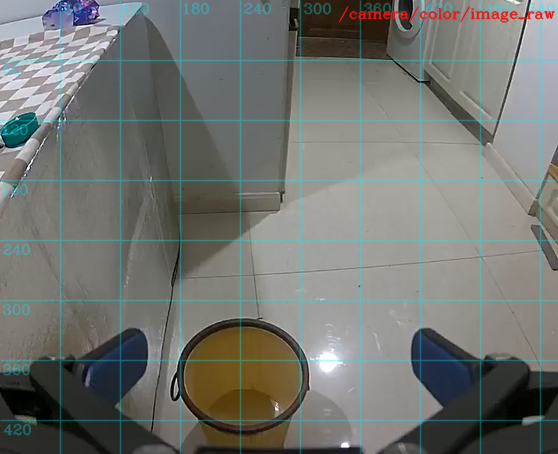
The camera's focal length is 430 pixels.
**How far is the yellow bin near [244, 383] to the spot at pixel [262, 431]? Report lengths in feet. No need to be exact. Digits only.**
1

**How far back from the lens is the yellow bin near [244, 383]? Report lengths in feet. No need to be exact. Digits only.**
3

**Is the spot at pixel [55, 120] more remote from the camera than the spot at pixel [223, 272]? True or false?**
false

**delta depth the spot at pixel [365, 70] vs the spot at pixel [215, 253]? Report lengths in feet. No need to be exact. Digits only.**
4

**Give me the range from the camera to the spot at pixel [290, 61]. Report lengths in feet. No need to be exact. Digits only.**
4

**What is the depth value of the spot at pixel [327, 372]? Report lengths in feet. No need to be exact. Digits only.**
4

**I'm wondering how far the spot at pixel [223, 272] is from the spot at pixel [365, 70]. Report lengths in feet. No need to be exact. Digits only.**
7

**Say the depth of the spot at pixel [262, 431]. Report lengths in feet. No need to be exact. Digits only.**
2

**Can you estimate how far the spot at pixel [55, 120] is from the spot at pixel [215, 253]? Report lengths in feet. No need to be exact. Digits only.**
3

